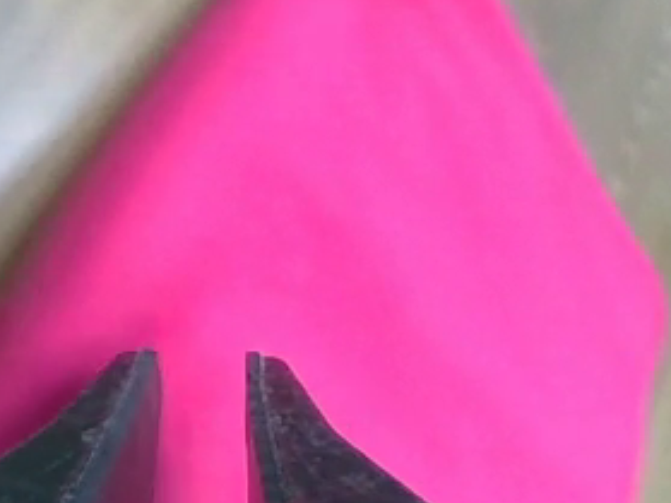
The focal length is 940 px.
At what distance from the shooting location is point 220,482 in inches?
7.47

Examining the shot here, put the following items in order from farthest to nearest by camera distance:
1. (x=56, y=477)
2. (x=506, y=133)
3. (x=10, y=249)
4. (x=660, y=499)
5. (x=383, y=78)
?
(x=660, y=499)
(x=506, y=133)
(x=383, y=78)
(x=10, y=249)
(x=56, y=477)

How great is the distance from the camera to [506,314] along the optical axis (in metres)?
0.273

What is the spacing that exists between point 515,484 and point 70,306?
15.0 cm

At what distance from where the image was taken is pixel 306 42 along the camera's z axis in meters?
0.221

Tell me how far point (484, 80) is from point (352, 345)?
0.295 feet

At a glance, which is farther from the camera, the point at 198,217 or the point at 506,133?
the point at 506,133

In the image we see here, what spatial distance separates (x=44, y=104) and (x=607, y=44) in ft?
0.804

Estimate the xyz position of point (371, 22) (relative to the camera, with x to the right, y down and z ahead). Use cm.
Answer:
(0.9, -5.7, 23.7)

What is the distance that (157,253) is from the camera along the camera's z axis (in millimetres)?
187

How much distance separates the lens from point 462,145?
10.28 inches

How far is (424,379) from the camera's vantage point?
24.3 cm

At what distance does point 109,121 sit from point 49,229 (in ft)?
0.091

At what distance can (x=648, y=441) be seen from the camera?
376mm

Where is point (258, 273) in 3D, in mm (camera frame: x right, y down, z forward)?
(-17, 5, 205)

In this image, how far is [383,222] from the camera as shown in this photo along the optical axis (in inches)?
9.27

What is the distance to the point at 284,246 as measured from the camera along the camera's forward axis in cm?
21.2

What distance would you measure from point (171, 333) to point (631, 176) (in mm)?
242

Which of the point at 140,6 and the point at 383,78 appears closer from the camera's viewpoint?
the point at 140,6

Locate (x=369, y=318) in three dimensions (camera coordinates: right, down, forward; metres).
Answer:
(0.008, 0.016, 0.229)

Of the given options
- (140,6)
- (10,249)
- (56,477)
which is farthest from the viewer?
(140,6)

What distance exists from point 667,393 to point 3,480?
34.5 centimetres
